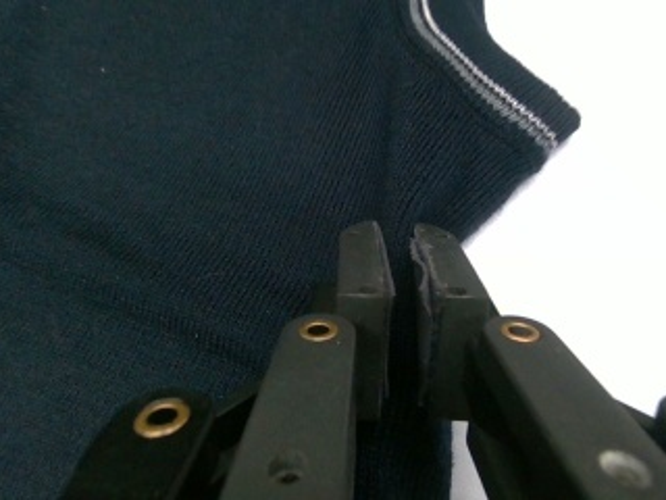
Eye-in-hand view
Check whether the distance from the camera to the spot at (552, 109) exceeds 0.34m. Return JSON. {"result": false}
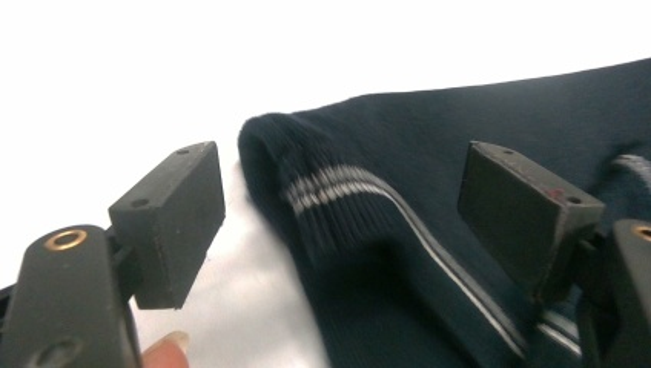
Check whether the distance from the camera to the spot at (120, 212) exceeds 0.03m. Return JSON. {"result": true}
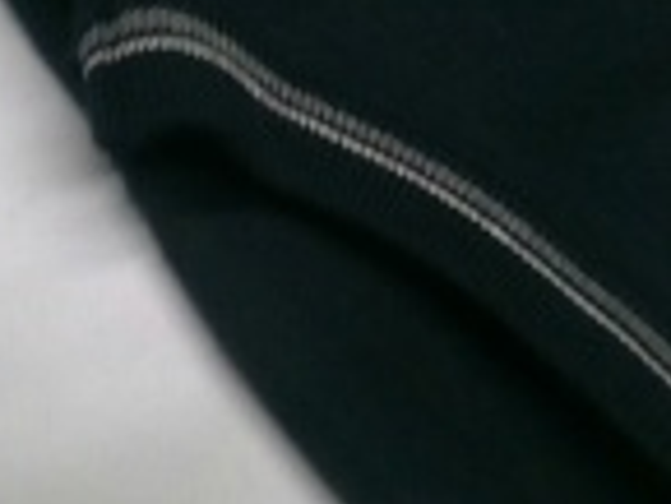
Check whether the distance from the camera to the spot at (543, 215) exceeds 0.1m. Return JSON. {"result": true}
